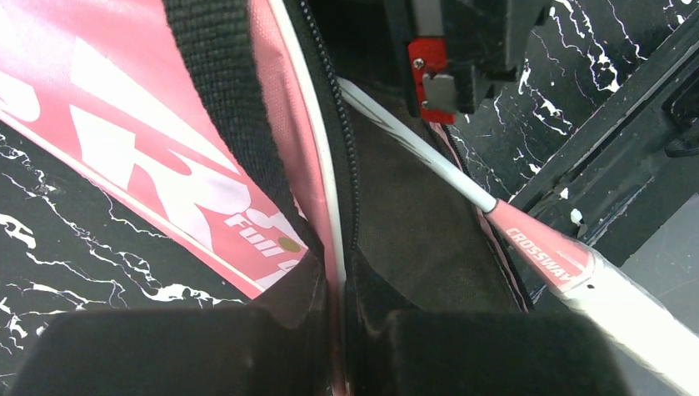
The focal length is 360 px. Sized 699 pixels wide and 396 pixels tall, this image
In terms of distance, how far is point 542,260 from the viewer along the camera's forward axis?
0.143 m

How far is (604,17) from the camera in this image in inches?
12.71

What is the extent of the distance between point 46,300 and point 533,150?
17.16 inches

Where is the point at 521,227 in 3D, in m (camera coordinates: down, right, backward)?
(0.011, 0.067, -0.142)

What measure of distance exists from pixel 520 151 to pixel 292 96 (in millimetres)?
304

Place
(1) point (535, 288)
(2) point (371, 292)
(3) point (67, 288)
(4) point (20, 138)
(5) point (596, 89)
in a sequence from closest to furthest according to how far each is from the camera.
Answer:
(2) point (371, 292)
(4) point (20, 138)
(3) point (67, 288)
(5) point (596, 89)
(1) point (535, 288)

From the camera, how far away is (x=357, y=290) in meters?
0.089

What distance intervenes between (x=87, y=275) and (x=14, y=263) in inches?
1.98

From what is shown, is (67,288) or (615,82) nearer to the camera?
(67,288)

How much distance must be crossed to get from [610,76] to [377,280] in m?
0.361

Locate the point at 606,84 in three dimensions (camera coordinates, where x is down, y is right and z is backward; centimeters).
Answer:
(-10.5, 23.9, -33.8)

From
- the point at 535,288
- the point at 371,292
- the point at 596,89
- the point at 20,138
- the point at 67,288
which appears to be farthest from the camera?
the point at 535,288

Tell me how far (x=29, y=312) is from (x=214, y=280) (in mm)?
144

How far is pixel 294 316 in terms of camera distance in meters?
0.070

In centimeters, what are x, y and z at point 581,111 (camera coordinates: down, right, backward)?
(-8.1, 21.6, -33.9)

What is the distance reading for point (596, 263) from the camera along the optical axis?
14.2 cm

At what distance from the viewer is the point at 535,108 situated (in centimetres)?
32.9

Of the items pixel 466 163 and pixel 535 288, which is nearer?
pixel 466 163

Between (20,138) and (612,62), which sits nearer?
(20,138)

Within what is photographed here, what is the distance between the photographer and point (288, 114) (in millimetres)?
88

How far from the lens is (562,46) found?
321mm

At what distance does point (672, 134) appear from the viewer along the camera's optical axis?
36.8 centimetres

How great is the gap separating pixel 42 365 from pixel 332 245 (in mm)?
76
